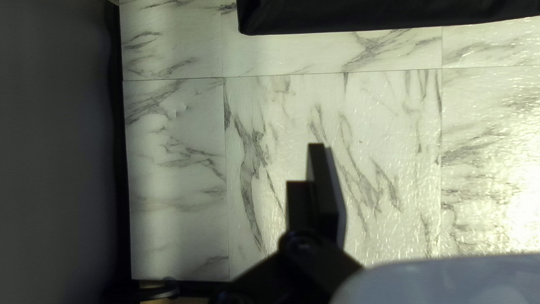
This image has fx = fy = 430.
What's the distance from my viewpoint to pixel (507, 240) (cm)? Somewhere near 59.5 cm.
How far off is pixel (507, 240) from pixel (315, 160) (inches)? Estimated: 22.7 in.
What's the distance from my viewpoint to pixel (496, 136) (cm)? Roughly 59.0 cm from the viewpoint.
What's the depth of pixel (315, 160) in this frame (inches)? About 5.1 in from the camera.
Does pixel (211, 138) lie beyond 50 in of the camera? no
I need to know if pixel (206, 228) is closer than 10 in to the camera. no
